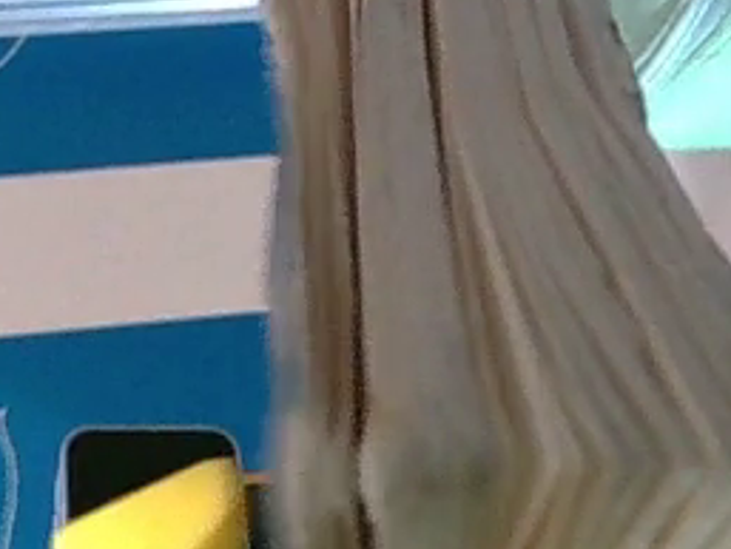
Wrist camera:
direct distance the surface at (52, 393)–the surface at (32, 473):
0.052 m.
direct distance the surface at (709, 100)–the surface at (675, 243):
0.342 m.
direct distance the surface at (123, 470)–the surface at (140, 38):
0.561 m.
